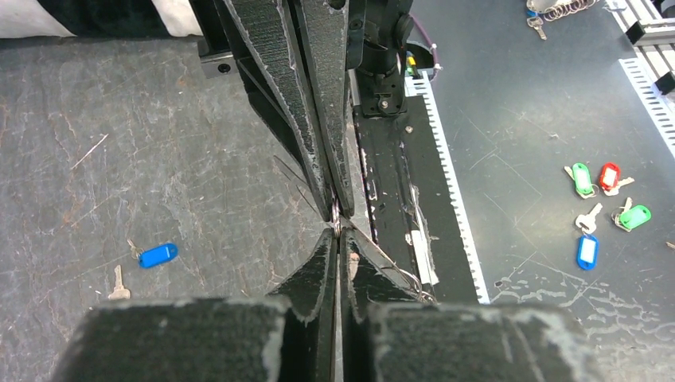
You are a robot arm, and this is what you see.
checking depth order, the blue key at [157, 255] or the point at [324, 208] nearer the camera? point at [324, 208]
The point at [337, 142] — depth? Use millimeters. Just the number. 127
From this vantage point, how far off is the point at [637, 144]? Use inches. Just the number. 20.3
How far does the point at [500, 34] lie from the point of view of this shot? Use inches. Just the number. 23.7
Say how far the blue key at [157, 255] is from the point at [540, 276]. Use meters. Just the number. 0.487
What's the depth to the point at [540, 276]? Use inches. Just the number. 17.1
